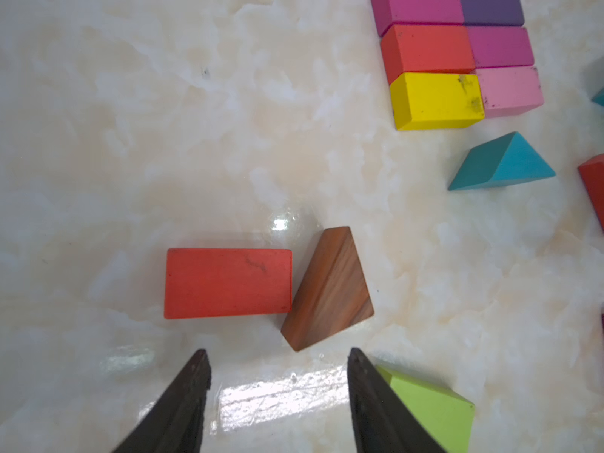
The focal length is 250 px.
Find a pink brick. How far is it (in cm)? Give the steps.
Pixel: (501, 44)
Edges: (500, 26), (501, 67)
Size in pixels = √((501 - 500)² + (67 - 26)²) = 41 px
True size ≈ 2.9 cm
Depth = focal length · true size / size in pixels = 250 · 2.9 / 41 = 17.7 cm
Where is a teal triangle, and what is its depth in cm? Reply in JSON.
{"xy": [503, 162], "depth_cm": 15.1}
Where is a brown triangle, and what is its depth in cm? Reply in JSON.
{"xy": [332, 302], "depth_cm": 11.8}
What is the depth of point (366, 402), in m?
0.076
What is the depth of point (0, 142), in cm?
11.6
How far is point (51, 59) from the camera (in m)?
0.124
